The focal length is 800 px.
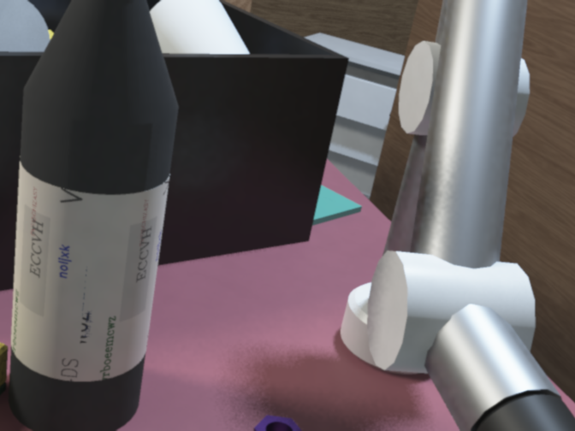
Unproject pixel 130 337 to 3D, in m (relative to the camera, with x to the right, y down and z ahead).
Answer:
(-0.085, 0.066, 0.429)

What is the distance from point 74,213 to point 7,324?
0.18m

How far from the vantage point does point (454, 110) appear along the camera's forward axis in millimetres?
414

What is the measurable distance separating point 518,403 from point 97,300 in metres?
0.21

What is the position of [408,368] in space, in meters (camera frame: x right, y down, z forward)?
(0.057, 0.072, 0.378)

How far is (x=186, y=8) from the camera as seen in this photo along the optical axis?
0.65m

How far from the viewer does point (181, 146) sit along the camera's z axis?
0.60m

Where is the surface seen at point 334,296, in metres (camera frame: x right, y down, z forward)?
(0.038, 0.065, 0.642)

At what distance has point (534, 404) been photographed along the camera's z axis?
1.054 feet

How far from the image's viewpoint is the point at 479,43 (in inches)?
16.75

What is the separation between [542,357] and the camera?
90.8 cm

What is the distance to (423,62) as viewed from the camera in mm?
494

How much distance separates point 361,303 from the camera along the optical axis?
56.8 centimetres

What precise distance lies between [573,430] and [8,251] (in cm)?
38.9

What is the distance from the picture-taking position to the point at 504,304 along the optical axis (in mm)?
371

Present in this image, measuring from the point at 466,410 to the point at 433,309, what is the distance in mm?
48

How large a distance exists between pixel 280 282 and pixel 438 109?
26.2cm
